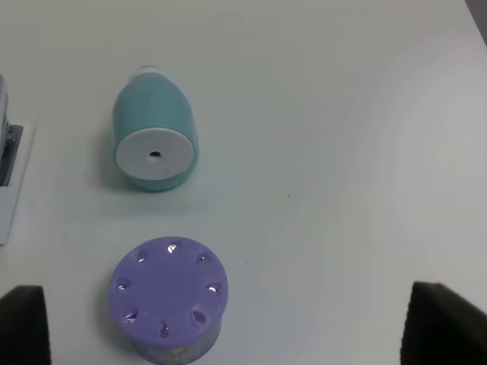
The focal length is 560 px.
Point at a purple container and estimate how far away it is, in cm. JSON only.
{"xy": [166, 301], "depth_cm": 34.7}
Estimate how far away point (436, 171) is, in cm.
48.1
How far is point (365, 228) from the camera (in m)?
0.447
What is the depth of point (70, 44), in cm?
58.4
